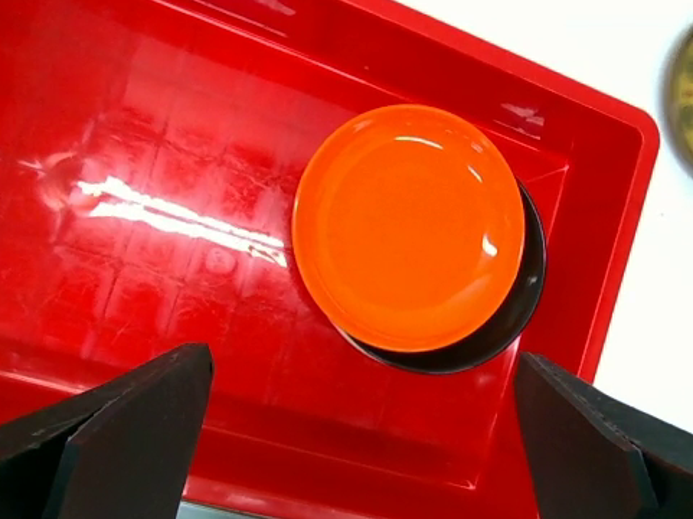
Input: depth from camera for the spot at pixel [108, 257]
Output: 0.36 m
Input: How far is the spot at pixel [487, 13] from me, looking through this camera?
Output: 0.41 m
Input: Any idea how far the spot at pixel [608, 121] is from the spot at pixel [487, 13]?
Output: 0.13 m
Input: Which has the lower depth value, the spot at pixel [579, 68] or the spot at pixel [493, 206]?
Output: the spot at pixel [493, 206]
Input: How far is the spot at pixel [588, 366] from me, looking through this camera?
Output: 0.33 m
